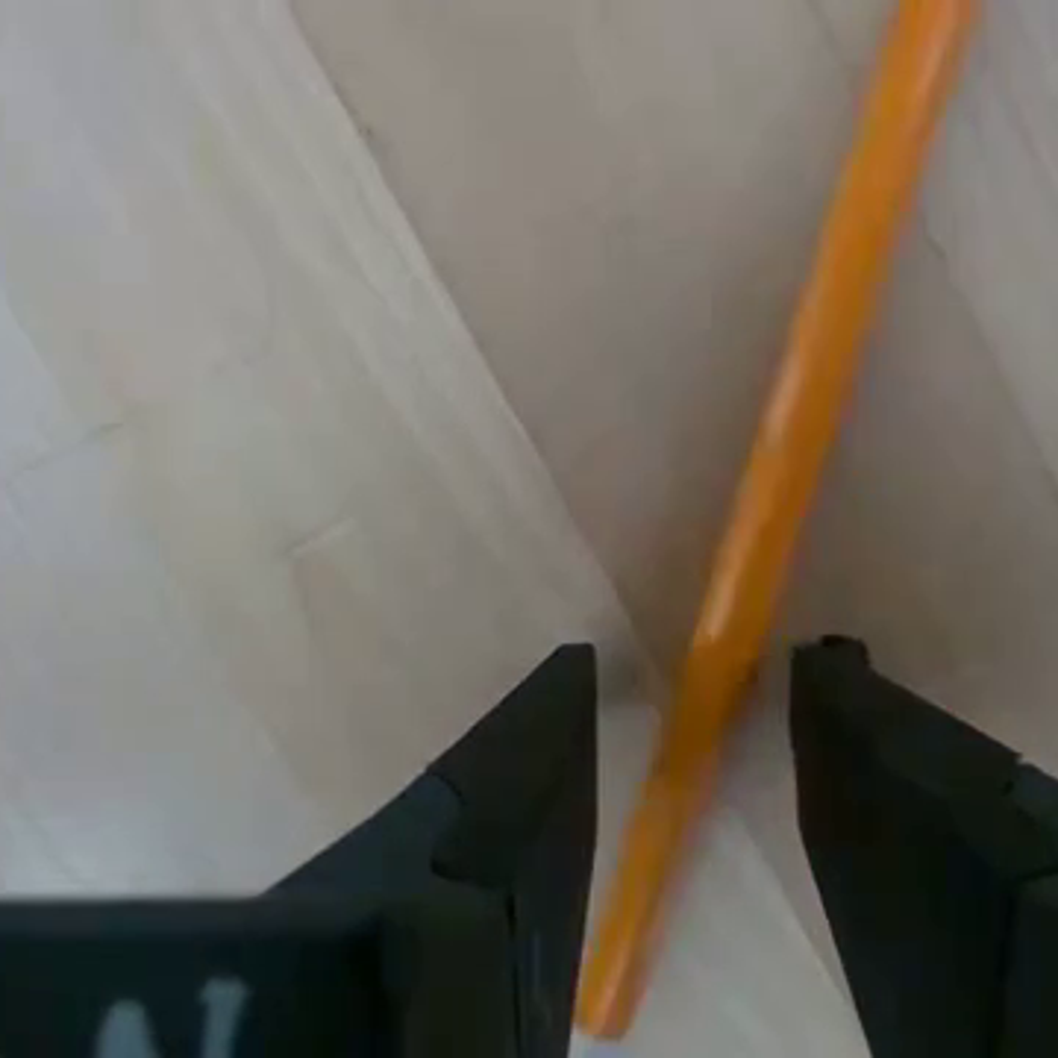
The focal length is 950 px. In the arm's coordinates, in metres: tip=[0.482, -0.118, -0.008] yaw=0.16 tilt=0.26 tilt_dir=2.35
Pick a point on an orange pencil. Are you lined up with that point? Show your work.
Orange pencil: pixel (915, 77)
Spot straight below the gripper: (715, 689)
Gap right in the picture ≈ 0.018 m
Gap up in the picture ≈ 0.064 m
Picture right, in the arm's axes = (cos(yaw), sin(yaw)) = (cos(0.16), sin(0.16)) = (0.987, 0.159)
Picture up, in the arm's axes = (-sin(yaw), cos(yaw)) = (-0.159, 0.987)
Move = gap right * picture right + gap up * picture up = 0.018 * (0.987, 0.159) + 0.064 * (-0.159, 0.987) = (0.008, 0.066) m
New position = tip + move = (0.482, -0.118) + (0.008, 0.066) = (0.490, -0.052) m
Distance to move = sqrt(0.008^2 + 0.066^2) = 0.066 m
Lined up (within 0.02 m)? 0.066 >= 0.02, so no
